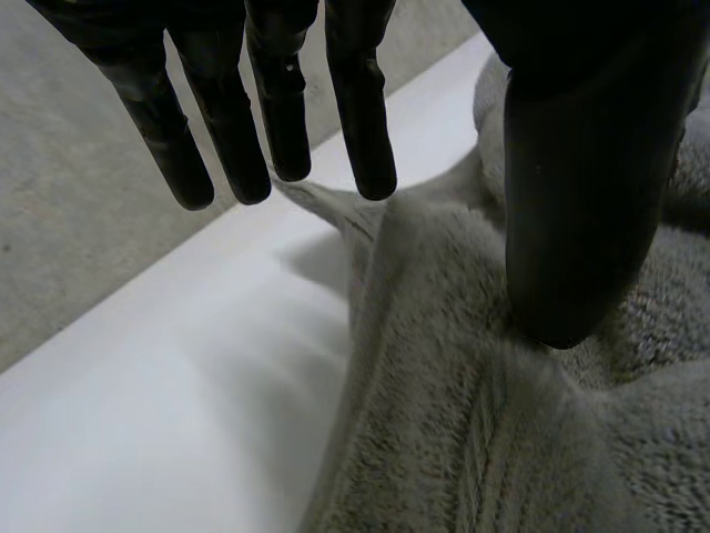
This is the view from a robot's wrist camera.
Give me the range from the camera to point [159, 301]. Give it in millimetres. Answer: It's roughly 413 mm from the lens.
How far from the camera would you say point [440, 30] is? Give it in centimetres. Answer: Roughly 74.3 cm.
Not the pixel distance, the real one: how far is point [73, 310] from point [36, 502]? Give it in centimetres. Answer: roughly 29.0 cm
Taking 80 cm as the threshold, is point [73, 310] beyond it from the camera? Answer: nope
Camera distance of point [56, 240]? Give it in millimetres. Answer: Somewhere near 466 mm.
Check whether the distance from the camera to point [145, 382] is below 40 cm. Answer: yep
